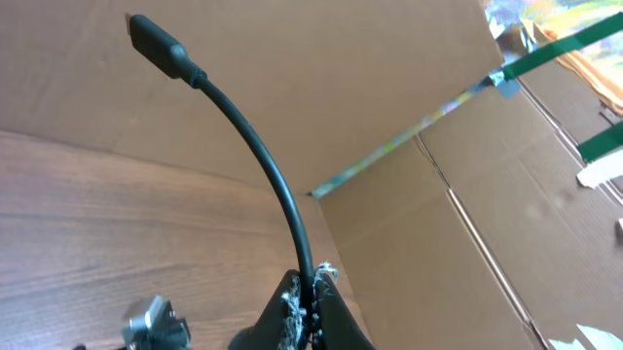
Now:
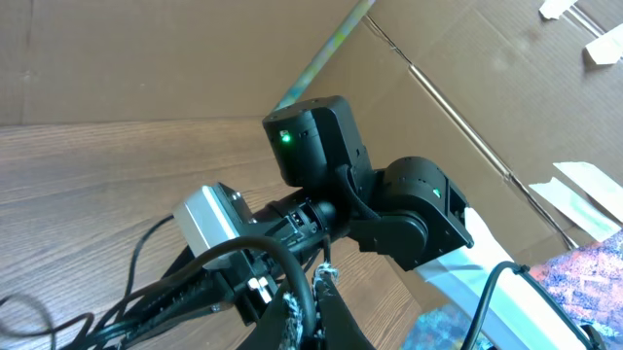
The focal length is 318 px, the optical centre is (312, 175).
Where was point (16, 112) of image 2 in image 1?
[110, 142]
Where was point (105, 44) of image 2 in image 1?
[202, 109]
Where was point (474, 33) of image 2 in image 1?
[513, 178]
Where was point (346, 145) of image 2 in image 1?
moved
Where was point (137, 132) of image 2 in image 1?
[193, 181]
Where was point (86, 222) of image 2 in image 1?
[127, 252]
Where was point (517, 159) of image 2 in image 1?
[539, 309]
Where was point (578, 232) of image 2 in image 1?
out of view
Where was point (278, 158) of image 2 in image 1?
moved
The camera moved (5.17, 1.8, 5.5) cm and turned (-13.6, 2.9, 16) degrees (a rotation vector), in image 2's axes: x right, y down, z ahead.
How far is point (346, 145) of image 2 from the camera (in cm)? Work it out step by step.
Match in image 1: it moved, so can't triangulate
Depth ≈ 24.5 cm
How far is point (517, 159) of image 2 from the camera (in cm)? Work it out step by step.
Match in image 1: (539, 309)
Lens distortion: small
Corrected for the turn = (539, 309) rotated by (13.6, -2.9, -16) degrees = (522, 166)
Parallax in y = 166 − 159 = 7 px, too small to triangulate
Depth ≈ 76.7 cm
